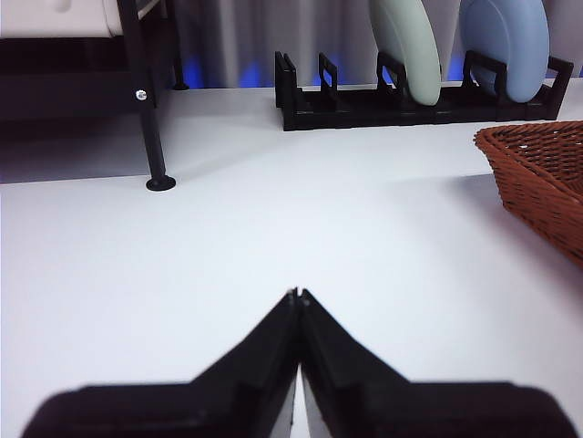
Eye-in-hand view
- farther item, the surface at (361, 113) vs the surface at (336, 424): The surface at (361, 113).
- farther item, the surface at (367, 346) vs the surface at (321, 321): The surface at (367, 346).
- farther item, the surface at (457, 308) vs the surface at (287, 174): The surface at (287, 174).
